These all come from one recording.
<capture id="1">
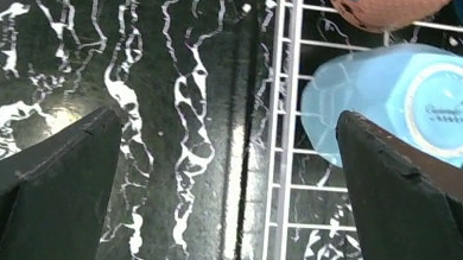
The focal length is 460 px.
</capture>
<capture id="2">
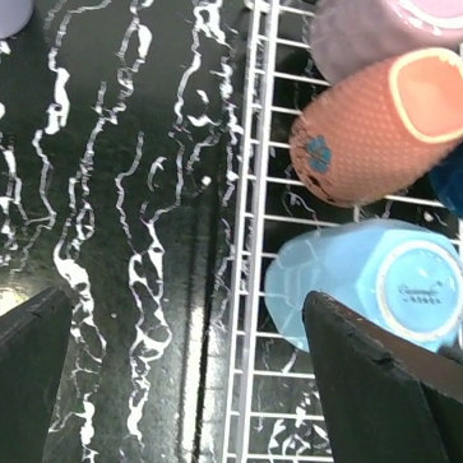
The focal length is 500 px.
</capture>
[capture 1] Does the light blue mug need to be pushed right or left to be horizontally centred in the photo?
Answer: left
